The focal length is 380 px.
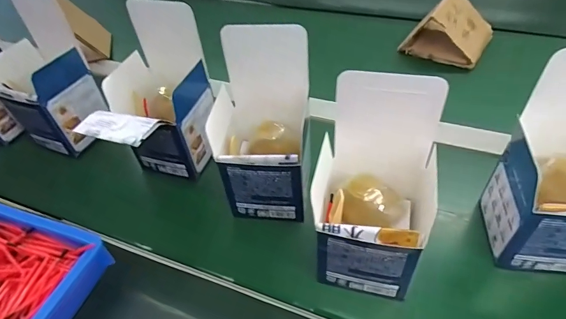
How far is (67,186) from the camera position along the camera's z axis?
2.350ft

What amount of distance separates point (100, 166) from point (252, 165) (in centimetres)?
51.0

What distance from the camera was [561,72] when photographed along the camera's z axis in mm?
289

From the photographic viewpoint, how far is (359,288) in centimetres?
34.2

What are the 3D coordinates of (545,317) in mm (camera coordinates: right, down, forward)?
(258, 155, 370)

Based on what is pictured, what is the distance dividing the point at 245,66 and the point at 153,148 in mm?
152

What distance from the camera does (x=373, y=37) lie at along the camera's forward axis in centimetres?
65.3

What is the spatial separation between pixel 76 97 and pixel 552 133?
0.519 m

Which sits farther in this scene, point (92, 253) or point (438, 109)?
point (92, 253)

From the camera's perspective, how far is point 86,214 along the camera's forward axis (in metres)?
0.790

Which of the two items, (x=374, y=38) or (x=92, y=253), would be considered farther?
(x=374, y=38)

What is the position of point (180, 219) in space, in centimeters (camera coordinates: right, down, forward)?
(-15.6, 9.2, 57.5)

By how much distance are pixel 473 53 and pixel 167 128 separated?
449mm

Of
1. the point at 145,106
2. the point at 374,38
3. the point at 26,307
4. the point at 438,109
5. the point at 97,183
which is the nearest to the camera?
the point at 438,109

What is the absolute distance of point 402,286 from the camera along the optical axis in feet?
1.077

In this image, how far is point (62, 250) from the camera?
1.150 feet

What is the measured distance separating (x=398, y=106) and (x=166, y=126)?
0.238 m

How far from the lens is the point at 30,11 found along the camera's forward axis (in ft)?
1.510

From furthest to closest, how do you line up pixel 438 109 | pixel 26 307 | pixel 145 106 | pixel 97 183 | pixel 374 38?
pixel 97 183 > pixel 374 38 > pixel 145 106 > pixel 26 307 > pixel 438 109

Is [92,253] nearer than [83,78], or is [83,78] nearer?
[92,253]

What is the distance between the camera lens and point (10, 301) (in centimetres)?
33.5

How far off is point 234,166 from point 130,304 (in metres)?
0.165

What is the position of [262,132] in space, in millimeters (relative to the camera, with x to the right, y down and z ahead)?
(-20, -27, 381)
